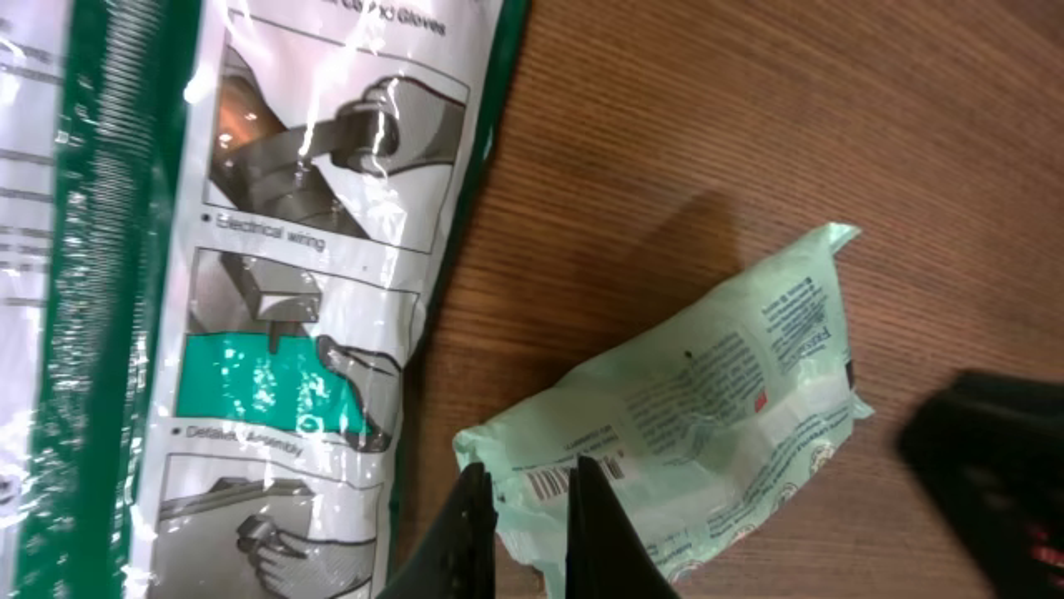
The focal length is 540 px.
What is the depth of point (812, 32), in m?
0.166
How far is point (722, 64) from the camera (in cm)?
15.8
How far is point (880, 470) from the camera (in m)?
0.220
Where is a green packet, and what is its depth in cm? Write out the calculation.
Location: (710, 410)
Edge pixels: (650, 331), (759, 523)
Apparent size = √((759 - 650)² + (523 - 331)²) = 221 px
Real size ≈ 6.3 cm
Depth = focal length × real size / apparent size = 540 × 6.3 / 221 = 15.4 cm
